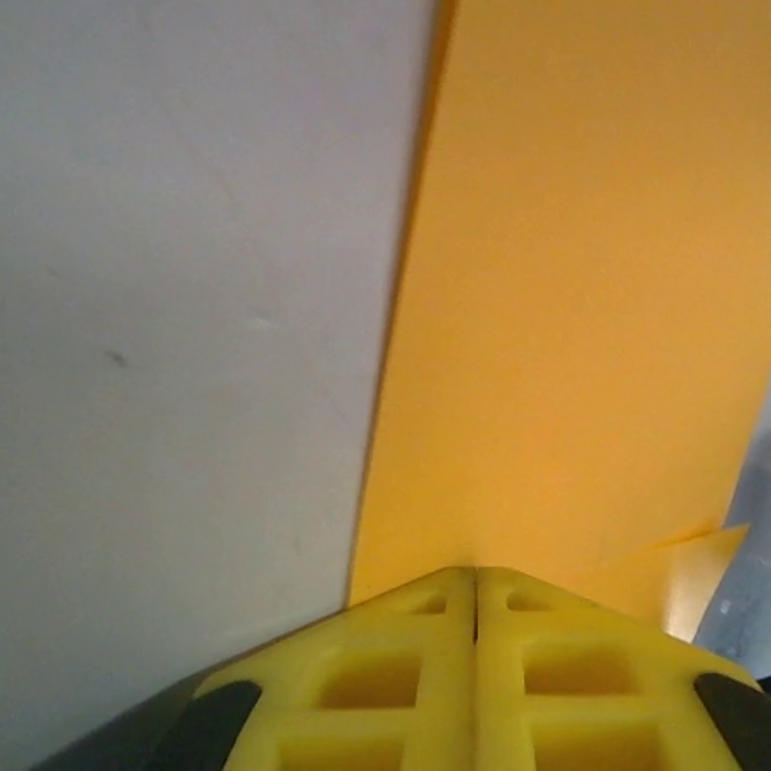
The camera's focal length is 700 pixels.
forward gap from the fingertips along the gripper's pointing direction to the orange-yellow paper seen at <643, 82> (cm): 3
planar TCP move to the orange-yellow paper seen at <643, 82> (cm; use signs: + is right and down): (+2, -6)
